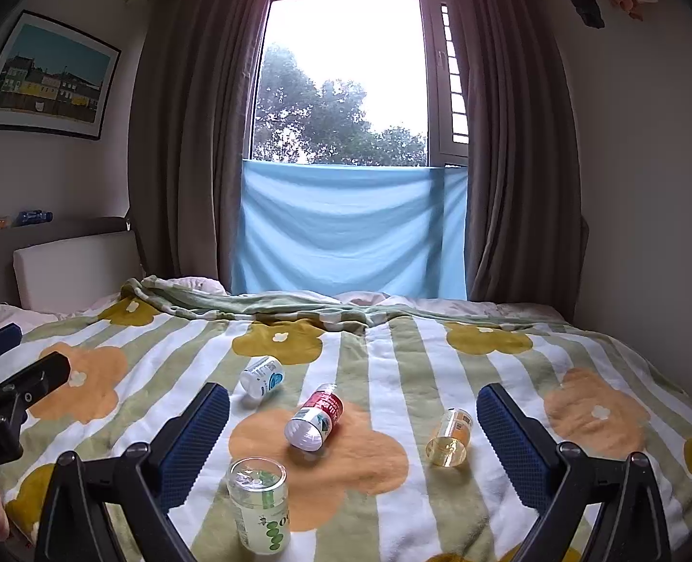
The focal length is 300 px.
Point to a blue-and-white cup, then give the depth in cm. (x=262, y=376), 51.2 cm
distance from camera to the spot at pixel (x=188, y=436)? Roughly 7.4 cm.
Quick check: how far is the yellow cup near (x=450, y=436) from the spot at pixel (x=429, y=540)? Roughly 15.0 cm.
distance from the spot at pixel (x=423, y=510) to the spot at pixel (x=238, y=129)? Roughly 139.3 cm.
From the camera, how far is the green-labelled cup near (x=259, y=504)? Roughly 20.0 cm.
